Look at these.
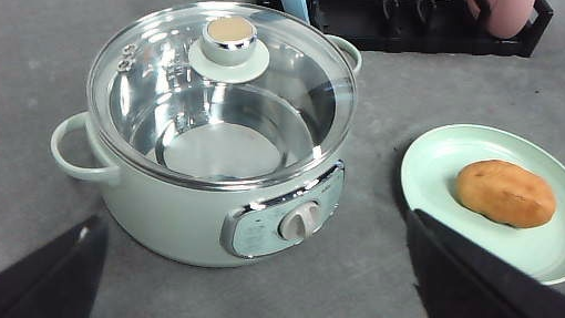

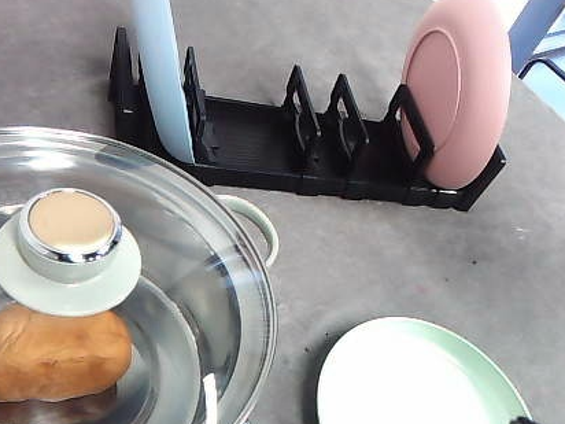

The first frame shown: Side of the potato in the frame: right.
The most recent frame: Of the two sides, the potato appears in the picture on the left.
